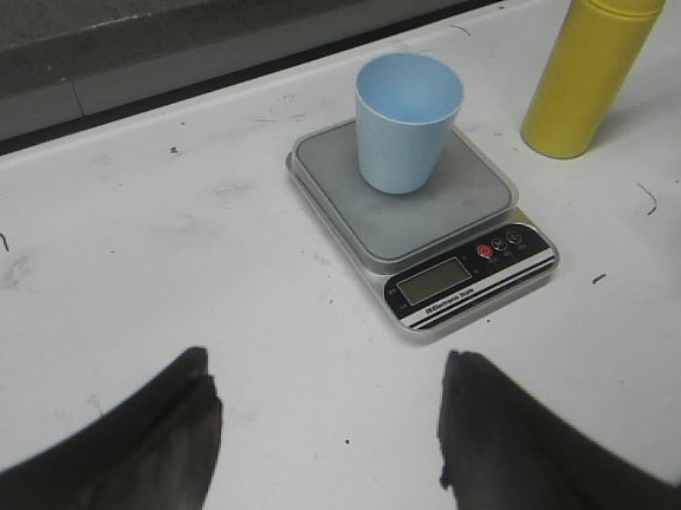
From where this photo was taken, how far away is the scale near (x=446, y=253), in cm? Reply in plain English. The camera sees the scale near (x=446, y=253) at a depth of 43.7 centimetres.
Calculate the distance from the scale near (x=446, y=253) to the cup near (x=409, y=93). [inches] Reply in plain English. The segment joining the scale near (x=446, y=253) and the cup near (x=409, y=93) has a length of 4.8 inches.
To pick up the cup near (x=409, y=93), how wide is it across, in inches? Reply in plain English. In reality, the cup near (x=409, y=93) is 2.6 inches wide.
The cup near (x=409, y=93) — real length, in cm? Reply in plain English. In real life, the cup near (x=409, y=93) is about 9.9 centimetres long.
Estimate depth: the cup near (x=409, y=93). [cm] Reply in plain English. From where the picture was taken, the cup near (x=409, y=93) is about 43.5 centimetres away.
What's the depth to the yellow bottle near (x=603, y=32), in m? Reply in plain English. The yellow bottle near (x=603, y=32) lies at roughly 0.436 metres from the camera.
